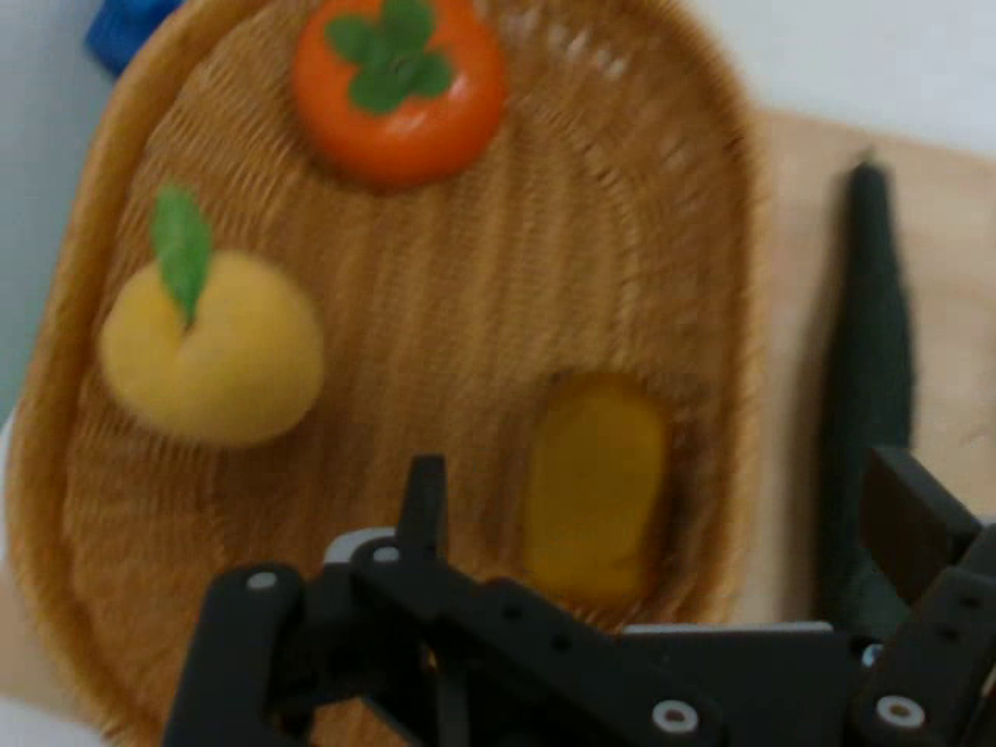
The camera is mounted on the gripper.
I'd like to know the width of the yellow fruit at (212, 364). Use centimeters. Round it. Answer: 8 centimeters
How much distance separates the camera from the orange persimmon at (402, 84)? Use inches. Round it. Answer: 15 inches
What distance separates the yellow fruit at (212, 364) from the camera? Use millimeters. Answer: 343 millimeters
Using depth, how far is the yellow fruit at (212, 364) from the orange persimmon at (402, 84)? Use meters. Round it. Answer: 0.14 meters
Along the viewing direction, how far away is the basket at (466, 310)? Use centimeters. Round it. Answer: 41 centimeters
